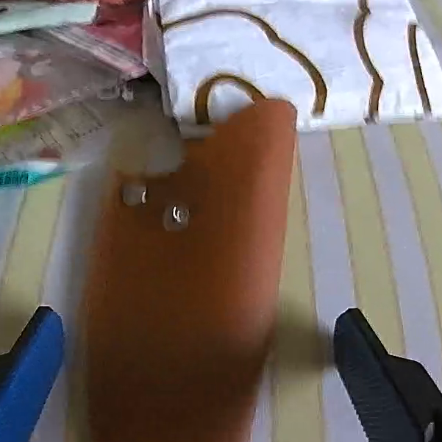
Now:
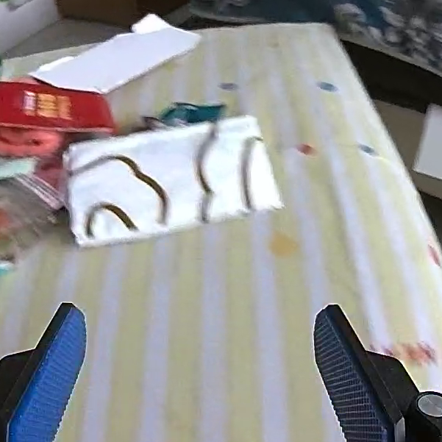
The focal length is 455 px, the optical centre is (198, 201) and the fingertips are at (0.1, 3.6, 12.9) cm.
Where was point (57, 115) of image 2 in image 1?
out of view
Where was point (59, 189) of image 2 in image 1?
[141, 50]
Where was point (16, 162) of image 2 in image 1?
[66, 6]
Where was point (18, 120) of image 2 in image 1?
out of view
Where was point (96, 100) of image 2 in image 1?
out of view
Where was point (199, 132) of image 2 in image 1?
[345, 0]
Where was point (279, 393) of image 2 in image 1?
out of view
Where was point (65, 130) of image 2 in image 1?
out of view
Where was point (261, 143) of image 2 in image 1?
[420, 31]
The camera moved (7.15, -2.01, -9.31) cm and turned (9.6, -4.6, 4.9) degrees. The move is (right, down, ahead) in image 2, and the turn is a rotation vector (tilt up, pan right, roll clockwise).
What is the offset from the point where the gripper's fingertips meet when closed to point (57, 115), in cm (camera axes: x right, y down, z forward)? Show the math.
In image 1: out of view, so can't triangulate
Depth: about 28.3 cm
Right of the camera: about -9.2 cm
Down from the camera: about -5.6 cm
Offset = (right, down, depth) - fingertips = (-9.2, -5.6, 28.3) - (0.1, 3.6, 12.9) = (-9.3, -9.2, 15.4) cm
Between the fingers? no
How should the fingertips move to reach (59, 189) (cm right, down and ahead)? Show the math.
In image 1: (141, 50)
Lens distortion: small
With the camera's turn undone = (141, 50) rotated by (-9.6, 4.6, -4.9) degrees = (170, 135)
Shift in x = 170 - 59 = 111 px
Pixels from centre = 170 - 198 = -28 px
Depth = (focal length * move right - pixels from centre * move ahead) / shift = (455 * 7.15 - (-28) * (-9.31)) / 111 = (3253.25 - 260.68) / 111 = 2992.57 / 111 = 27.0 cm
Right of the camera: about -8.5 cm
Down from the camera: about -0.8 cm
Offset = (right, down, depth) - fingertips = (-8.5, -0.8, 27.0) - (0.1, 3.6, 12.9) = (-8.6, -4.4, 14.1) cm
Between the fingers? no
